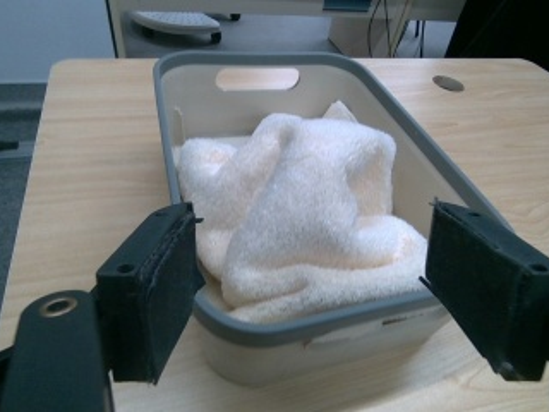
(1) Quick one: the crumpled cream towel at pixel [306, 206] nearer the lens than the spot at pixel [278, 158]? (yes/no)
Solution: Yes
(2) Quick one: the spot at pixel [436, 302] nearer the lens than the spot at pixel [90, 241]? (yes/no)
Solution: Yes
(3) Quick one: the spot at pixel [316, 131] nearer the lens than the spot at pixel [156, 64]? (yes/no)
Solution: Yes
(4) Quick one: the spot at pixel [2, 327] nearer the lens than the spot at pixel [465, 270]? (yes/no)
Solution: No
